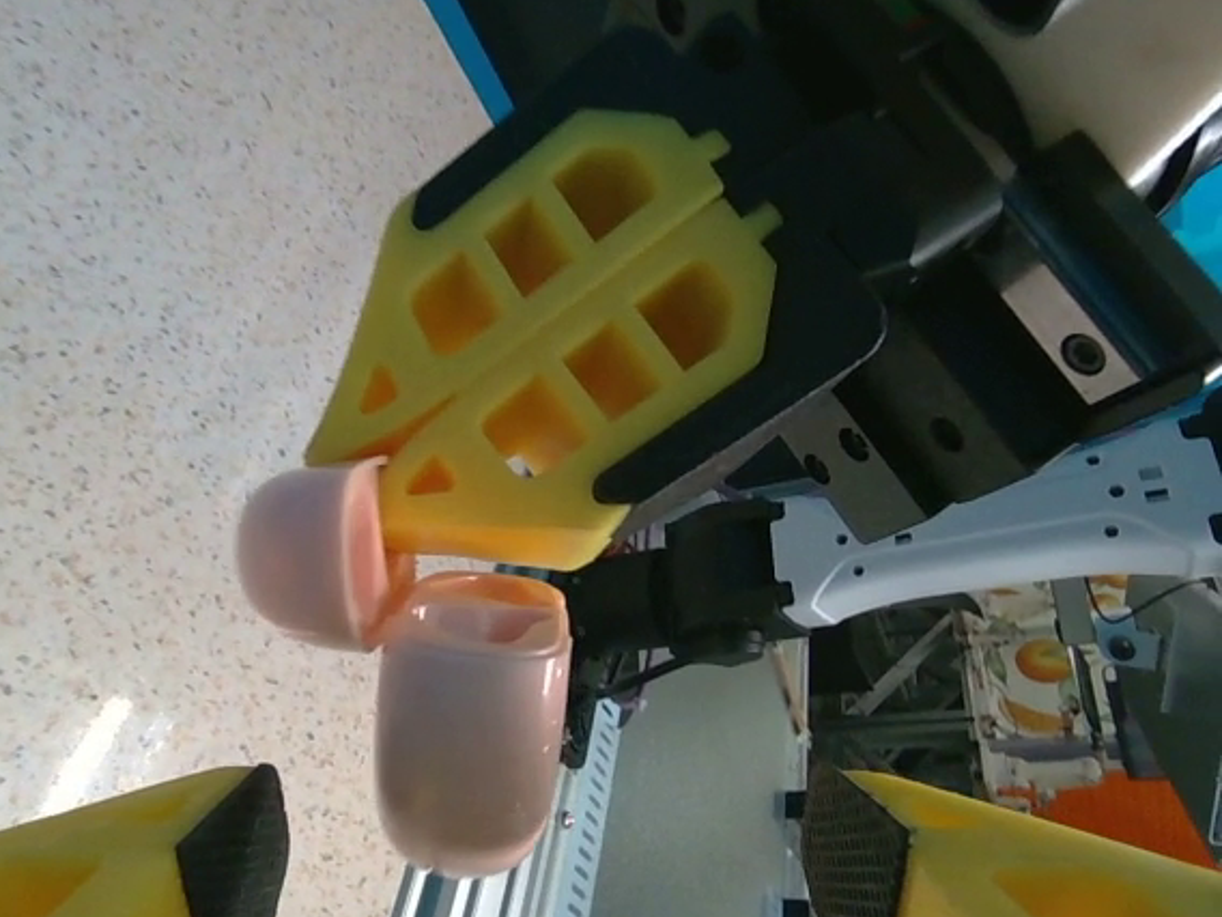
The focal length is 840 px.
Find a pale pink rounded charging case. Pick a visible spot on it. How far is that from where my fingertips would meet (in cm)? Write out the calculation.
Where the fingertips would meet: at (544, 812), depth ≈ 9.3 cm
Pale pink rounded charging case: at (470, 743), depth ≈ 9.6 cm
Forward = object depth - fingertip depth = 9.6 - 9.3 = 0.3 cm
Right of the fingertips ≈ -0.9 cm
Down from the fingertips ≈ -0.7 cm
Distance = √(forward² + right² + down²) = √(0.3² + (-0.9)² + (-0.7)²) = 1.2 cm
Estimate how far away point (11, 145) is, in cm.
27.6
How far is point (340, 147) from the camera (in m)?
0.429
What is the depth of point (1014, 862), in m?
0.071
